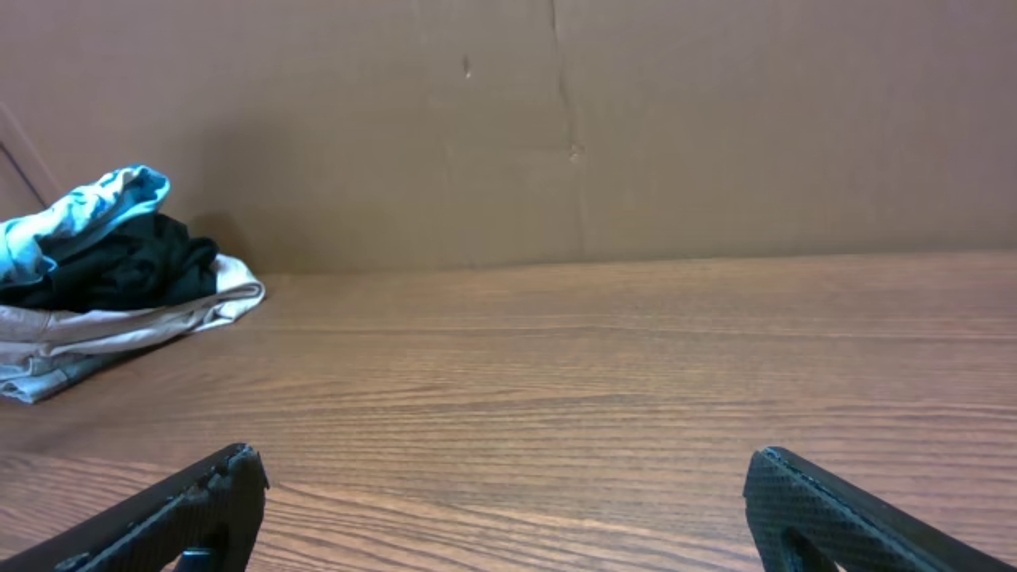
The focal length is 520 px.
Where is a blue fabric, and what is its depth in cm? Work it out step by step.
Pixel: (43, 237)
Edges: (67, 194), (90, 243)
Apparent span = √((90 - 67)² + (243 - 194)²) = 54 px
Real span ≈ 5.9 cm
Distance from the camera = focal length × real span / apparent span = 520 × 5.9 / 54 = 56.8 cm
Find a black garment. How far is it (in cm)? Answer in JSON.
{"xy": [143, 269], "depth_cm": 57.0}
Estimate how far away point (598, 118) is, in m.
0.56
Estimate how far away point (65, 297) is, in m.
0.53
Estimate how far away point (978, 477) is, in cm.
28.7
